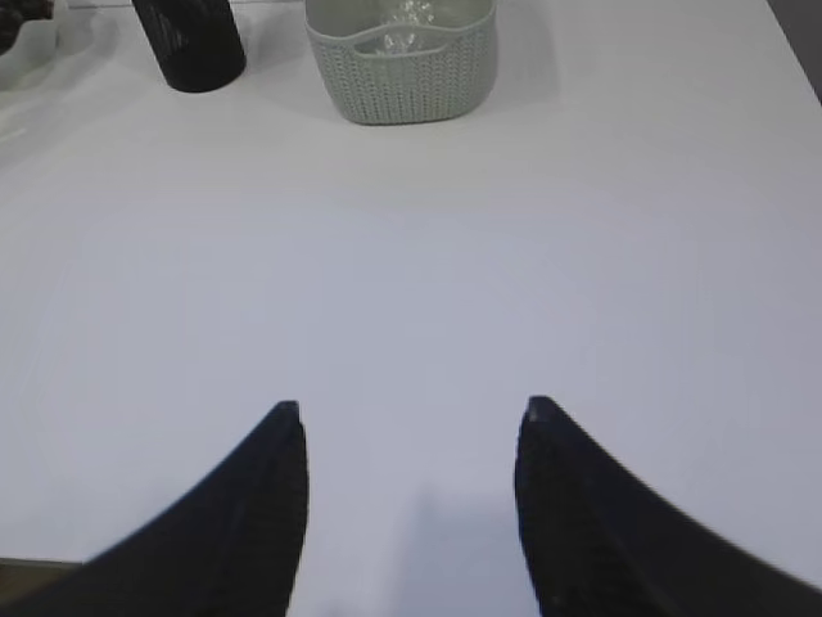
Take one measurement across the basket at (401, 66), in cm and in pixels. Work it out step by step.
Physical size ≈ 14.7 cm
Edge pixels: (316, 62), (496, 62)
Size in pixels = 496 - 316 = 180 px
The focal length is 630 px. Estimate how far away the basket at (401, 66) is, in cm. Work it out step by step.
Depth = focal length * physical size / size in pixels = 630 * 14.7 / 180 = 51.5 cm
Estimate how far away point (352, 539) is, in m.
0.34
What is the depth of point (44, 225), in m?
0.50
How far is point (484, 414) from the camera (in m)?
0.38
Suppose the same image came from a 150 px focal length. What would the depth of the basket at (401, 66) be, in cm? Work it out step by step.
Depth = focal length * physical size / size in pixels = 150 * 14.7 / 180 = 12.2 cm
